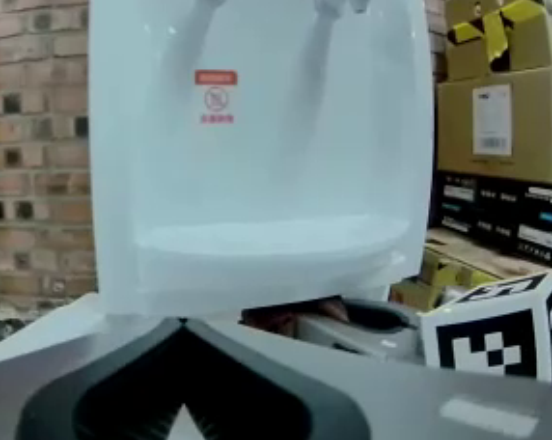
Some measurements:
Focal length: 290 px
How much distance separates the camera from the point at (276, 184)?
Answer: about 246 mm
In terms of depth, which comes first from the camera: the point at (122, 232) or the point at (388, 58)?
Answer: the point at (122, 232)
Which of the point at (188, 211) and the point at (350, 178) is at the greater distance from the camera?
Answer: the point at (350, 178)
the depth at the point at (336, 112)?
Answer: about 254 mm
